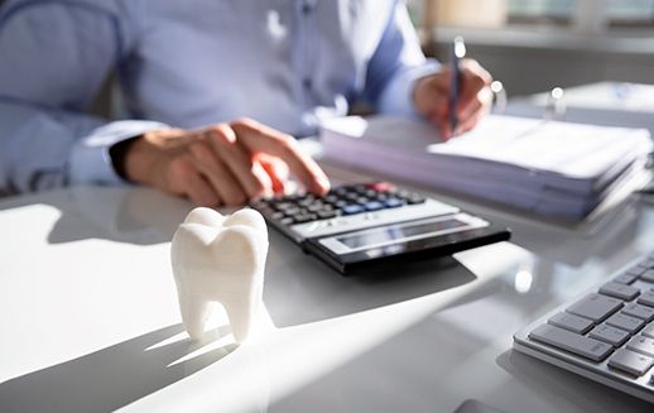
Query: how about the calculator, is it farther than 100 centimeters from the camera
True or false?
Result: false
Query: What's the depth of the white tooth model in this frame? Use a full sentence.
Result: Relative to the camera, the white tooth model sits at a depth of 46.5 centimeters.
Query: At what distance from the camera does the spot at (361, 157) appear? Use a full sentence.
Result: The z-distance from the camera to the spot at (361, 157) is 85.0 centimeters.
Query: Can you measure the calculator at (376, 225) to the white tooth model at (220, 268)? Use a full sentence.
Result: As the crow flies, the calculator at (376, 225) to the white tooth model at (220, 268) is 17.1 centimeters.
